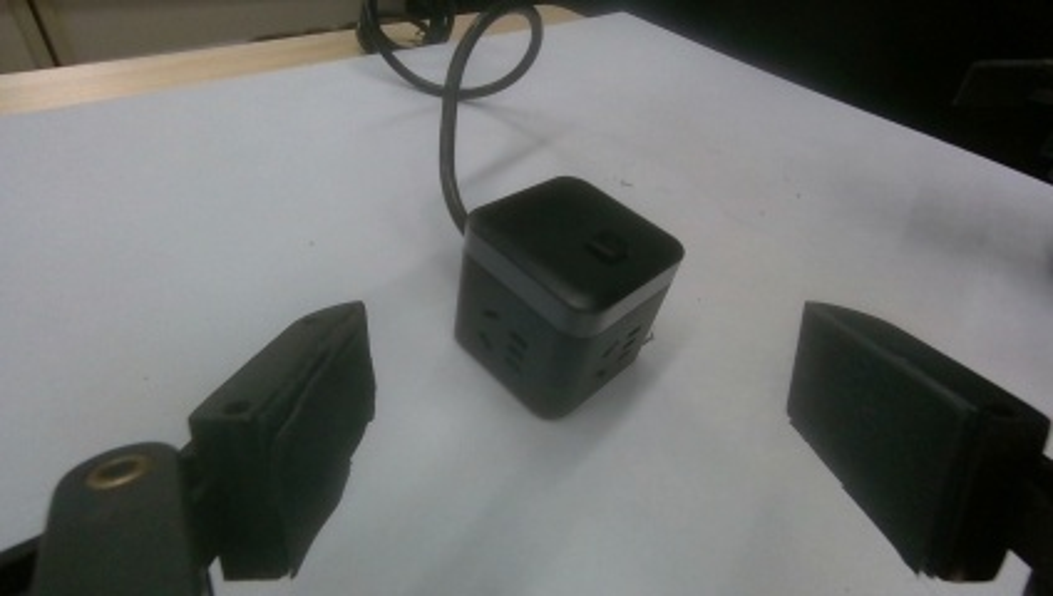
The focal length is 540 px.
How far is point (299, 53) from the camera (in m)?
0.431
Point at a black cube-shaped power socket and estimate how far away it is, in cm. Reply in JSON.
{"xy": [572, 264], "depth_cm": 17.0}
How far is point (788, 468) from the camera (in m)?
0.199
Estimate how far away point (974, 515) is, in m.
0.066
